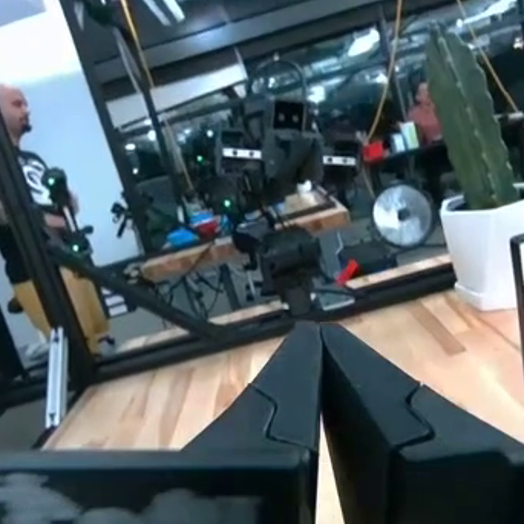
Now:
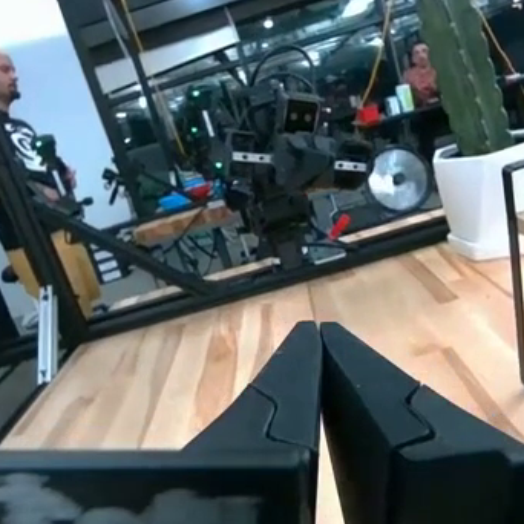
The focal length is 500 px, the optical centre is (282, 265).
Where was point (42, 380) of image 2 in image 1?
[50, 424]
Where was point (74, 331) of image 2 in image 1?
[83, 373]
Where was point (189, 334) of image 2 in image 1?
[198, 379]
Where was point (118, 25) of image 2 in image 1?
[131, 62]
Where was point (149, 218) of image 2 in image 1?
[156, 253]
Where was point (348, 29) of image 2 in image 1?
[353, 69]
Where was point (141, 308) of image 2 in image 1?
[150, 351]
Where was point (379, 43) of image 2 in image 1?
[383, 80]
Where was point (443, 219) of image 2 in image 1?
[450, 267]
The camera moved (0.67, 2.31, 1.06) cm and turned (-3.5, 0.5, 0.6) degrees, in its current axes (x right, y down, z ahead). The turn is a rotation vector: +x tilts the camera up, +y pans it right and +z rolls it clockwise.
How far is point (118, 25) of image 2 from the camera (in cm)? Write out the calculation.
Match in image 1: (131, 62)
Lens distortion: small
Without the rotation = (131, 62) rotated by (3.5, -0.5, -0.6) degrees = (120, 27)
Shift in x = 120 − 118 = 2 px, too small to triangulate
Depth ≈ 449.5 cm
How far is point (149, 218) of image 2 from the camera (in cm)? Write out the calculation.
Match in image 1: (156, 253)
Lens distortion: small
Without the rotation = (156, 253) rotated by (3.5, -0.5, -0.6) degrees = (151, 224)
Shift in y = 224 − 218 = 6 px, too small to triangulate
Depth ≈ 191.3 cm
